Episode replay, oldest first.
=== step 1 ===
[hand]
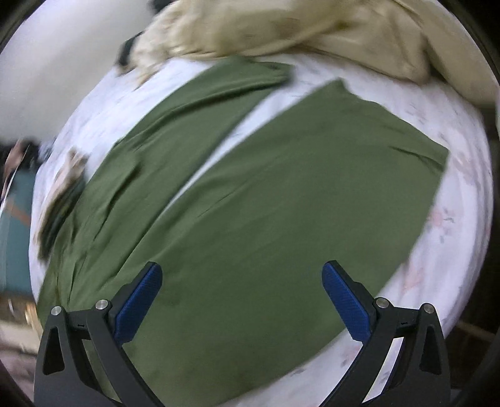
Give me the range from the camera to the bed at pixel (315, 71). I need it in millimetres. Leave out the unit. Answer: 268
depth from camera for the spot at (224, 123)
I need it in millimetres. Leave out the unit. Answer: 274
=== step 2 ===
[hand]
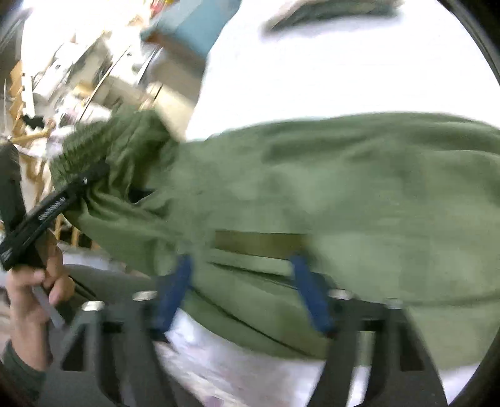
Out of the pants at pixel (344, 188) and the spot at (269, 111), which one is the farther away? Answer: spot at (269, 111)
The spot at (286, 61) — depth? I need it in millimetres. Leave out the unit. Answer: 273
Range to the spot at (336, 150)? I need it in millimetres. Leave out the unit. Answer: 171
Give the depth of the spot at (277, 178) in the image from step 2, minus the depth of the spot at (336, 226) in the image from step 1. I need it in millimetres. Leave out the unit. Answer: 35
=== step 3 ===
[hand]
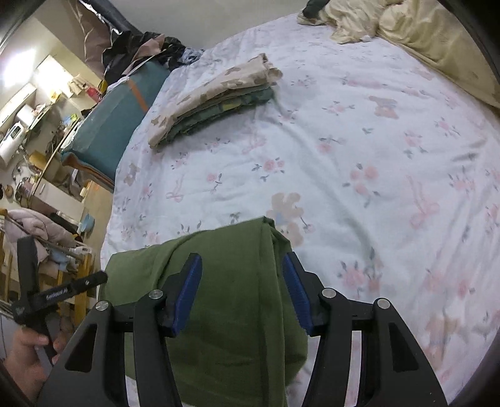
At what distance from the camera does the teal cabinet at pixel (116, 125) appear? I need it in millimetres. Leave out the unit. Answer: 515
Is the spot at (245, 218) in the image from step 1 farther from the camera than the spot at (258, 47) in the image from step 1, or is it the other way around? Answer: spot at (258, 47) in the image from step 1
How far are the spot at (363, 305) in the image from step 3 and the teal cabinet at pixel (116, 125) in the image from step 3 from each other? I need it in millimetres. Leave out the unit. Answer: 743
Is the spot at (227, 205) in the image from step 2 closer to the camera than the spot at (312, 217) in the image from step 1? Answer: nope
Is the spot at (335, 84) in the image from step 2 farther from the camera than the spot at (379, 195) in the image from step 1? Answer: yep
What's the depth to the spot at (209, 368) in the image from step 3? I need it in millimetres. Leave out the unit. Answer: 121
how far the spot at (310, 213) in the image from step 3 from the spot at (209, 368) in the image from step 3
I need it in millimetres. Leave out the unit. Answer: 198
